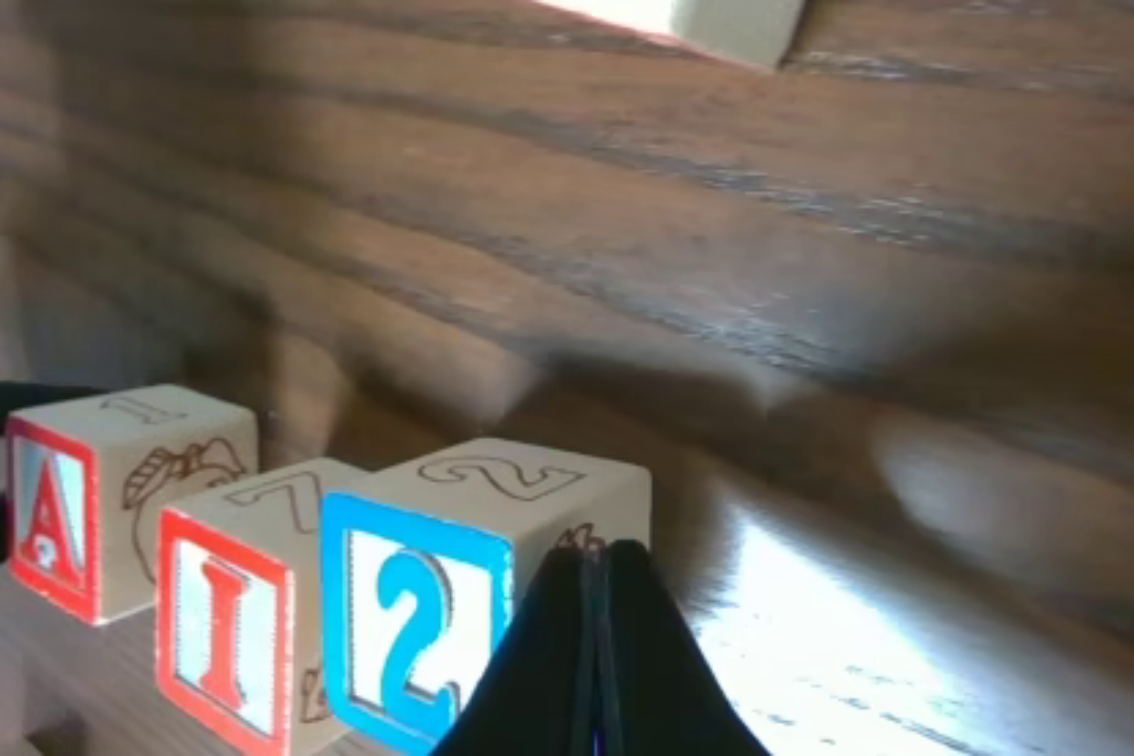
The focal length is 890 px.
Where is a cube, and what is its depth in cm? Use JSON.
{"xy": [113, 453], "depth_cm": 14.0}
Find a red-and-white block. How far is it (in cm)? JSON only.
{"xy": [242, 650], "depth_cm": 11.8}
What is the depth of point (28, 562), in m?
0.151
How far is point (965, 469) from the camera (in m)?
0.095
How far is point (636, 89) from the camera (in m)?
0.114
